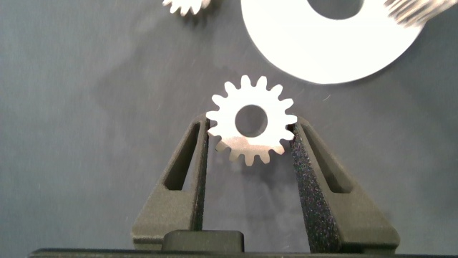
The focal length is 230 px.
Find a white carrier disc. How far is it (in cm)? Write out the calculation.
Location: (286, 43)
Endpoints: (253, 41), (413, 41)
Apparent size = 413 − 253 = 160 px
Actual size ≈ 12.2 cm
Distance = focal length × actual size / apparent size = 230 × 12.2 / 160 = 17.5 cm
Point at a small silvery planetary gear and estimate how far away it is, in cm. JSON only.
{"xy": [251, 120], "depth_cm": 18.8}
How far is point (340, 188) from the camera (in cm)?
8.2
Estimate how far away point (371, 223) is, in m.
0.067
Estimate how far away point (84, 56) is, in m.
0.191
